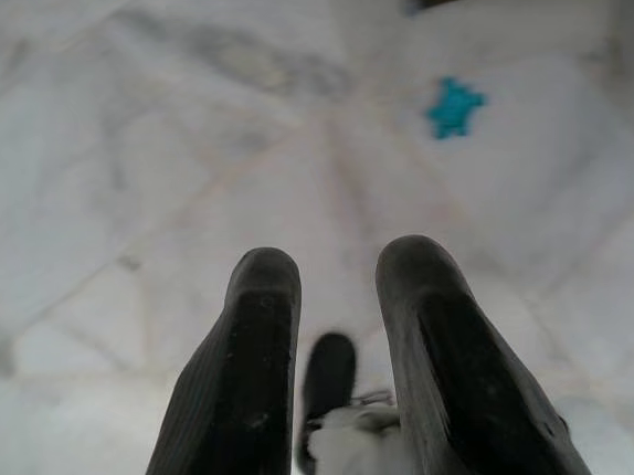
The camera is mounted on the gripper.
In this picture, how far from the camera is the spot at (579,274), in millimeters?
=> 661 millimeters
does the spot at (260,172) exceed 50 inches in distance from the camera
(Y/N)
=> N
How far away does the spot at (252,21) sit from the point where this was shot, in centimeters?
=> 71.2 centimeters
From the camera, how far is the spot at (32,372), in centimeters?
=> 62.8 centimeters
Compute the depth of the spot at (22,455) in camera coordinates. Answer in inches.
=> 24.1 inches
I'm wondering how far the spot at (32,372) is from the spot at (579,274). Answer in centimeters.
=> 80.8 centimeters
